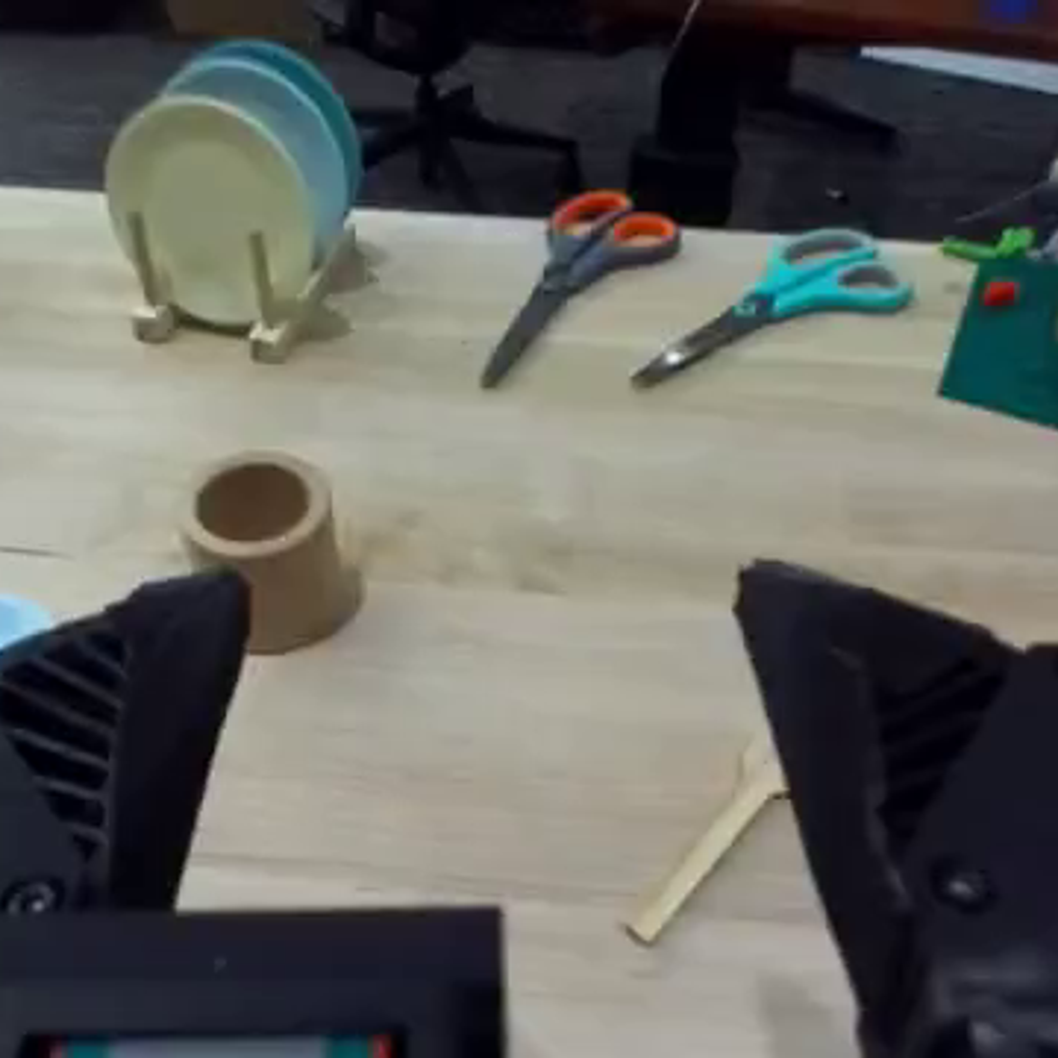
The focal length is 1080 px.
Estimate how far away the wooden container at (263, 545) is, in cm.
42.7
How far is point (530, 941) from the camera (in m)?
0.35
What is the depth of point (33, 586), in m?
0.46
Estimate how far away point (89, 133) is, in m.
2.56
